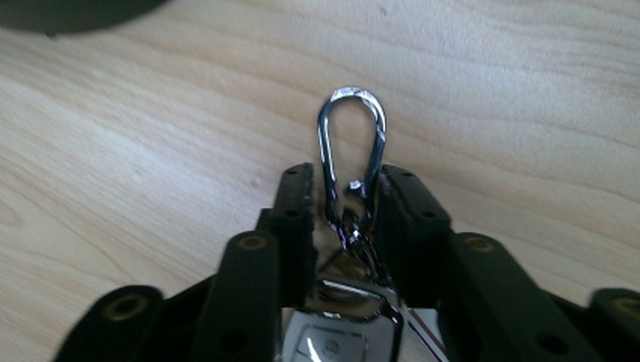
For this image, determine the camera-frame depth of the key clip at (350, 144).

It's 11 cm away.

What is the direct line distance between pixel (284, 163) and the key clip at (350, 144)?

I get 2 cm.

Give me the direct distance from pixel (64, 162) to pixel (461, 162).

Roughly 14 cm in a straight line.

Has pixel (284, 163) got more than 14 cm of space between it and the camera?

No.

